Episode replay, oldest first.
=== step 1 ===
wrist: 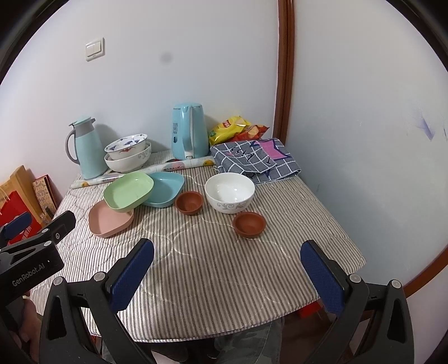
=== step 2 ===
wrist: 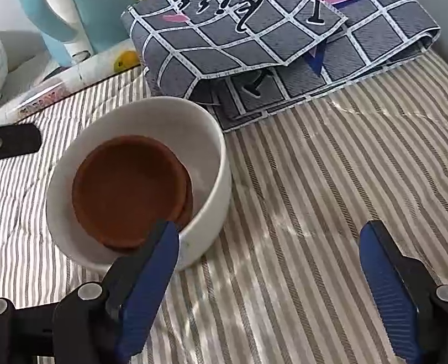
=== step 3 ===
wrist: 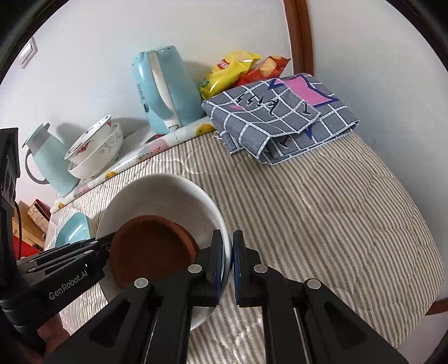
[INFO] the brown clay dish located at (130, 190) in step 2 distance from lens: 8.2 inches
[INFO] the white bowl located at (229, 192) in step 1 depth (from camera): 18.0 inches
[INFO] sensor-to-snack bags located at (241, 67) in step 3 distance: 13.2 inches
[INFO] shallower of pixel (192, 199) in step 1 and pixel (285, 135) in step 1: pixel (192, 199) in step 1
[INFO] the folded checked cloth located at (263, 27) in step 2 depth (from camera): 11.1 inches
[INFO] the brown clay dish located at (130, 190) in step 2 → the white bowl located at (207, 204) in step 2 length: 2.6 inches
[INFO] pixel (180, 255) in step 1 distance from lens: 13.0 inches
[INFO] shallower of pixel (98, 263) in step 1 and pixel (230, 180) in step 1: pixel (98, 263) in step 1
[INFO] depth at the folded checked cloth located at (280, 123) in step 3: 10.7 inches
